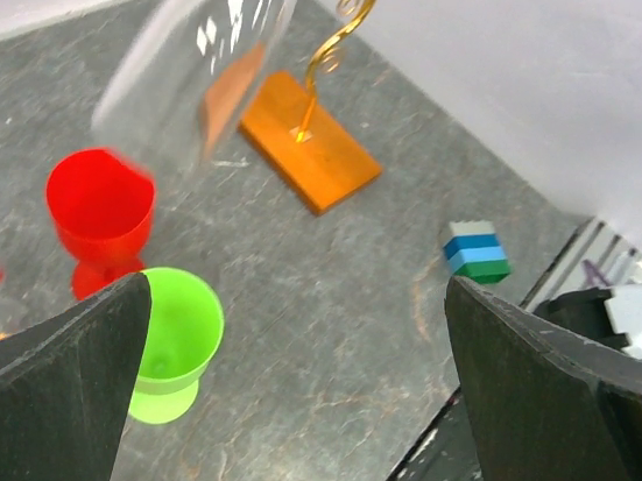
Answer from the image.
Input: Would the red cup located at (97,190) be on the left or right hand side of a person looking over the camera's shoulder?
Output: left
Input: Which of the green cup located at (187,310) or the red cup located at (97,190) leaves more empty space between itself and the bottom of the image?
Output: the red cup
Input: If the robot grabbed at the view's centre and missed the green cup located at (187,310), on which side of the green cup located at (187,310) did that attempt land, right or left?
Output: right
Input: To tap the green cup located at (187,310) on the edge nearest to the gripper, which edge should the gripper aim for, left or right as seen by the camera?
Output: right
